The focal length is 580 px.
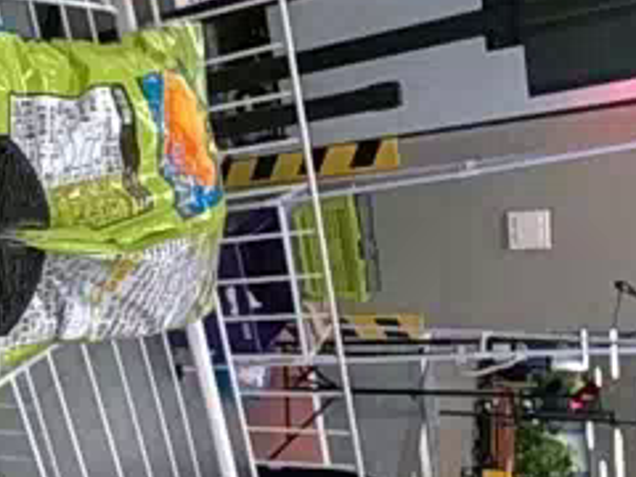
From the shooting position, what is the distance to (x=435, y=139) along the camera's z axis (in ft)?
6.444

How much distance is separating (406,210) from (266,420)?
127.7 centimetres

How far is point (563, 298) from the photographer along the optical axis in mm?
1964

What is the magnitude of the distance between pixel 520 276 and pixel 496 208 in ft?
0.795

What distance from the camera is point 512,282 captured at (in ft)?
6.541

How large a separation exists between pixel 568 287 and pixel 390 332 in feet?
1.964

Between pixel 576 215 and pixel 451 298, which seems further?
pixel 451 298

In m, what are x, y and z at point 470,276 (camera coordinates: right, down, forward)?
(0.506, 0.130, 2.033)

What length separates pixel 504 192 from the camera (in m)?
1.932

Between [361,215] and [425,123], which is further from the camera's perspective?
[425,123]

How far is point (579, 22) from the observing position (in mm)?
1098

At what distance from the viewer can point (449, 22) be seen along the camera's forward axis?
1.127 meters

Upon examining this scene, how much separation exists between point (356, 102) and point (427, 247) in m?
0.736

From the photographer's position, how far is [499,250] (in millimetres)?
1982

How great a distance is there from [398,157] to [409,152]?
3.9cm

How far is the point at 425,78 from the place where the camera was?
1.964 meters

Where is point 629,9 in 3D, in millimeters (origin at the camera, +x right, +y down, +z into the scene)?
(542, -405, 1086)

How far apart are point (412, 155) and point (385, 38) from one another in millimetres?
858

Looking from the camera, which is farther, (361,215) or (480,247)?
(480,247)

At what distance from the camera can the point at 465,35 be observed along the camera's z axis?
112.8 centimetres

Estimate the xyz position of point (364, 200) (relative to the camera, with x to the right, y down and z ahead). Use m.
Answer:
(0.139, -0.122, 1.853)
